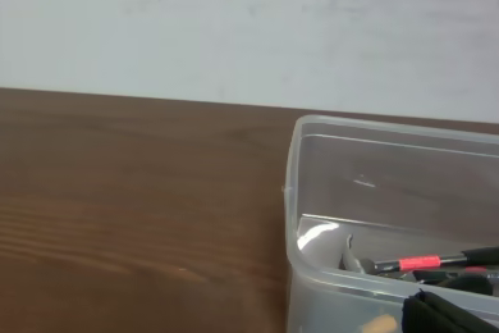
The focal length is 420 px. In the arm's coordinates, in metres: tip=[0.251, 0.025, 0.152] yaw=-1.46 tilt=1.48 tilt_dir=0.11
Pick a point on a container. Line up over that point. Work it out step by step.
Container: pixel (328, 243)
Where the gripper would land: below the picture
Error right in the picture ≈ 0.117 m
Error up in the picture ≈ 0.211 m
Picture right, in the arm's axes = (cos(yaw), sin(yaw)) = (cos(-1.46), sin(-1.46)) = (0.111, -0.994)
Picture up, in the arm's axes = (-sin(yaw), cos(yaw)) = (0.994, 0.111)
Move = error right * picture right + error up * picture up = 0.117 * (0.111, -0.994) + 0.211 * (0.994, 0.111) = (0.223, -0.093) m
Target = tip + move = (0.251, 0.025) + (0.223, -0.093) = (0.474, -0.068) m
Distance to move = sqrt(0.223^2 + (-0.093)^2) = 0.242 m
Lined up to begin with (within 0.02 m)? 0.242 >= 0.02, so no
